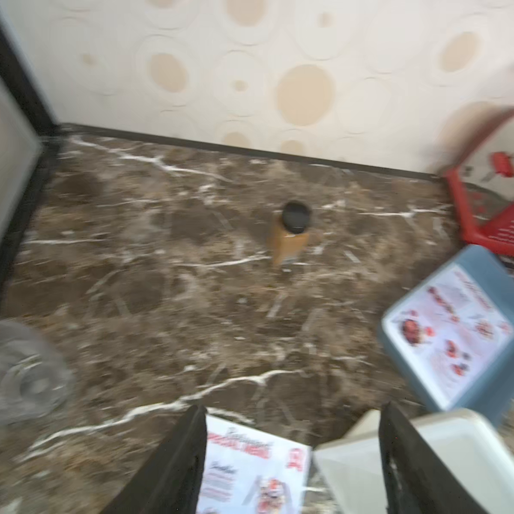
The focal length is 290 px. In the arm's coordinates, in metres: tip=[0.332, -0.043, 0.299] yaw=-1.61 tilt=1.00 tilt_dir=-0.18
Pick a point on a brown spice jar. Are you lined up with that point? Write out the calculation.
Brown spice jar: pixel (291, 236)
Going straight down, the gripper lands at: (240, 428)
Gap right in the image: about 0.044 m
Gap up in the image: about 0.205 m
Image right, in the arm's axes = (cos(yaw), sin(yaw)) = (cos(-1.61), sin(-1.61)) = (-0.039, -0.999)
Image up, in the arm's axes = (-sin(yaw), cos(yaw)) = (0.999, -0.039)
Move = gap right * image right + gap up * image up = 0.044 * (-0.039, -0.999) + 0.205 * (0.999, -0.039) = (0.203, -0.052) m
Target = tip + move = (0.332, -0.043) + (0.203, -0.052) = (0.535, -0.095) m
Length of the move = sqrt(0.203^2 + (-0.052)^2) = 0.210 m
Lined up (within 0.02 m)? 0.210 >= 0.02, so no
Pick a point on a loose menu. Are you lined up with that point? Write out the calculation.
Loose menu: pixel (253, 467)
Going straight down, the gripper lands at: (240, 428)
Gap right in the image: about 0.018 m
Gap up in the image: about -0.036 m
Image right, in the arm's axes = (cos(yaw), sin(yaw)) = (cos(-1.61), sin(-1.61)) = (-0.039, -0.999)
Image up, in the arm's axes = (-sin(yaw), cos(yaw)) = (0.999, -0.039)
Move = gap right * image right + gap up * image up = 0.018 * (-0.039, -0.999) + (-0.036) * (0.999, -0.039) = (-0.037, -0.017) m
Target = tip + move = (0.332, -0.043) + (-0.037, -0.017) = (0.295, -0.060) m
Length of the move = sqrt((-0.037)^2 + (-0.017)^2) = 0.041 m
Lined up (within 0.02 m)? 0.041 >= 0.02, so no
